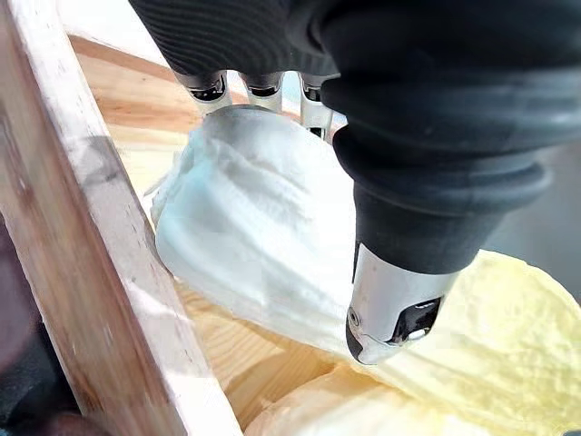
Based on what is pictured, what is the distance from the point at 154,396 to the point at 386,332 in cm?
7.4

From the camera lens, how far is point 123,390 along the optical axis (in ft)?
0.315

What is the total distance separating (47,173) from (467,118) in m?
0.126

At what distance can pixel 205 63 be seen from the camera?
8.8cm

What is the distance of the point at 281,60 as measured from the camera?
0.084 m

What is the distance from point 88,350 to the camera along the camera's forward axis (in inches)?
4.06

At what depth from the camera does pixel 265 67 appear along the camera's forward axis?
0.289 ft

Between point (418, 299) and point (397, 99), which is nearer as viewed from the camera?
point (397, 99)

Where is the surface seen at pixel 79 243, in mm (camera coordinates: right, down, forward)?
(-75, 6, 94)

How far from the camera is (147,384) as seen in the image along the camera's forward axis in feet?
0.286

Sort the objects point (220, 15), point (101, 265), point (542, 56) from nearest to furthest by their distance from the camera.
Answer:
point (542, 56), point (220, 15), point (101, 265)

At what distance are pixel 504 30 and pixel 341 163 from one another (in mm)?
33

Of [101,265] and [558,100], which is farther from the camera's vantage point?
[101,265]

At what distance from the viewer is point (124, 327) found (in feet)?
0.291

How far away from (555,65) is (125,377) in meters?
0.132

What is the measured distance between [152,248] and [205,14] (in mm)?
75

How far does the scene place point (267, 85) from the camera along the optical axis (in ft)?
0.398

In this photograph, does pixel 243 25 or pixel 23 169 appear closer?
pixel 243 25

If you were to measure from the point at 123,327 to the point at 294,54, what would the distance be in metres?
0.101

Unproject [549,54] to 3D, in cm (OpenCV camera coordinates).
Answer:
(3.4, -2.3, 3.6)

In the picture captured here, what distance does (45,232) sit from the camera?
10.4 cm

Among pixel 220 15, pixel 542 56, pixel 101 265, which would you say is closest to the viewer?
pixel 542 56

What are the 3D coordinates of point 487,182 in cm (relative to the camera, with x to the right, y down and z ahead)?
(3.5, -0.8, 5.1)
